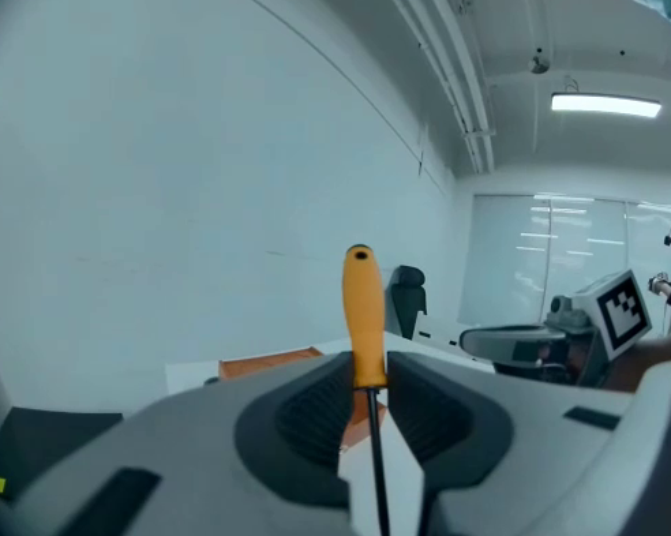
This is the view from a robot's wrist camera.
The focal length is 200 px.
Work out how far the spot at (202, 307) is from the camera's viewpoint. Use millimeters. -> Looks like 685 mm.
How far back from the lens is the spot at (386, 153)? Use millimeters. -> Somewhere near 1306 mm.
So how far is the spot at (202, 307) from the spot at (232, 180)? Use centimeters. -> About 45.9 cm apart.
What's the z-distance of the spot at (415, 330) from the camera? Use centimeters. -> It's about 112.3 cm away.
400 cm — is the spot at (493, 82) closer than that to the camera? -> Yes.
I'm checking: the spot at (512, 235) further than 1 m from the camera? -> Yes.
